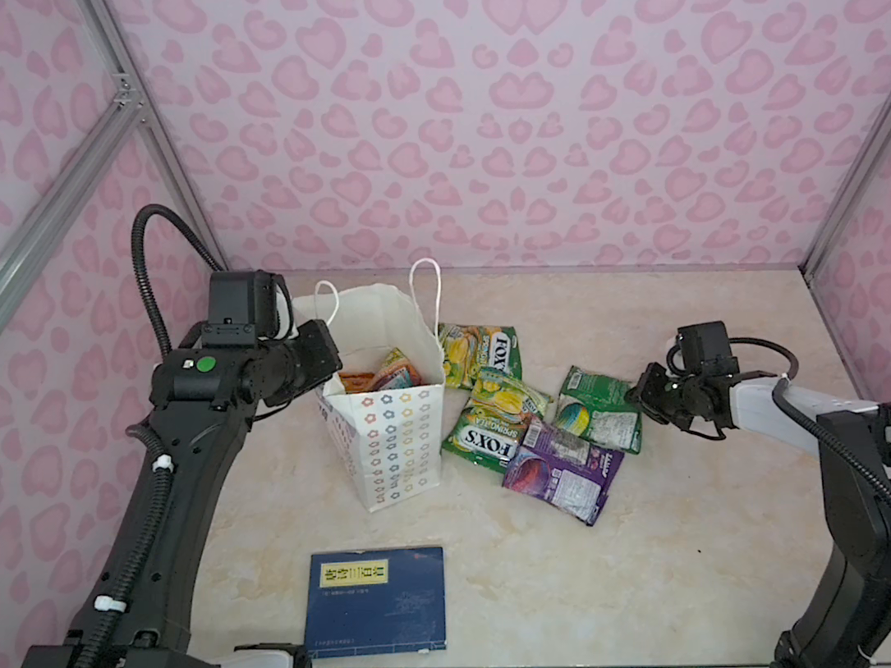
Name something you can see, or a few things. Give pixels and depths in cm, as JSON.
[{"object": "green Fox's spring tea packet", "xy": [487, 432], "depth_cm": 97.3}, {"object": "dark blue booklet", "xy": [389, 589], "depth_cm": 83.4}]
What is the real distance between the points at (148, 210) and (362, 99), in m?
0.502
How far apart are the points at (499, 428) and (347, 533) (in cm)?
27.5
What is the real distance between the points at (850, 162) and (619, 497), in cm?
72.4
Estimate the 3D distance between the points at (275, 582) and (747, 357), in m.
0.855
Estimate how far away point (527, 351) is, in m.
1.100
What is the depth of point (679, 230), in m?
1.205
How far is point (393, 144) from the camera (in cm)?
104.4
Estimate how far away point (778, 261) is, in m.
1.271
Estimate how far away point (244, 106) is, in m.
0.989
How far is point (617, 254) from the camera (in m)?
1.250
